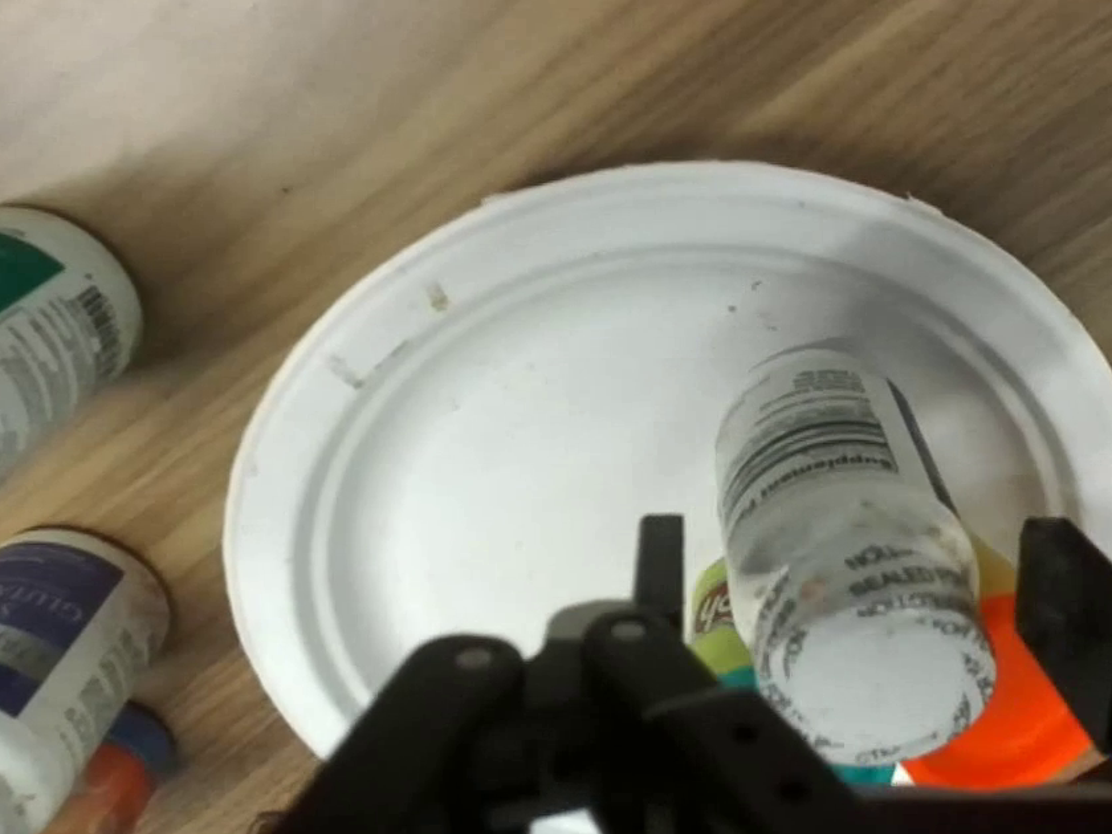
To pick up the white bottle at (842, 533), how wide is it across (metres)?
I'd estimate 0.042 metres.
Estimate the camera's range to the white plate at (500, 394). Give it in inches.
Somewhere near 8.6 inches.
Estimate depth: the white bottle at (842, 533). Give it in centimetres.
Roughly 16.6 centimetres from the viewpoint.
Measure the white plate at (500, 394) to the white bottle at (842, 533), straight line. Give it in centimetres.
approx 8.9 centimetres
